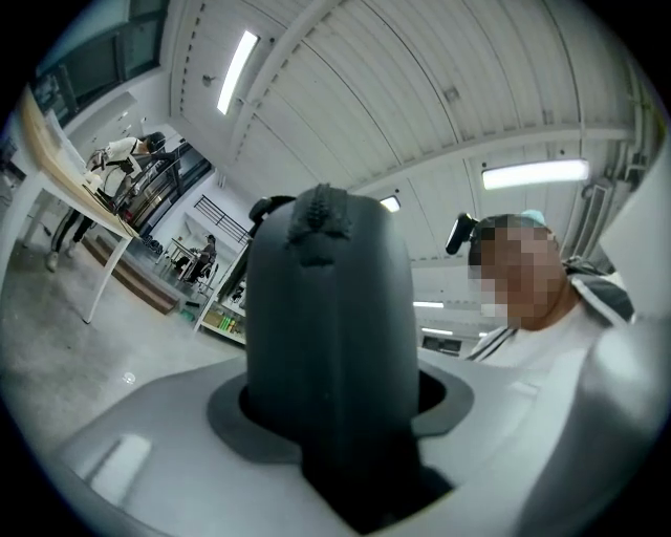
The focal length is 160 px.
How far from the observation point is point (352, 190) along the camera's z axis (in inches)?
83.01

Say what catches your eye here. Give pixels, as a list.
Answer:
- case [325,337]

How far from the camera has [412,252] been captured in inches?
113.29

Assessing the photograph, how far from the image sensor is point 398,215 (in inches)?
89.71
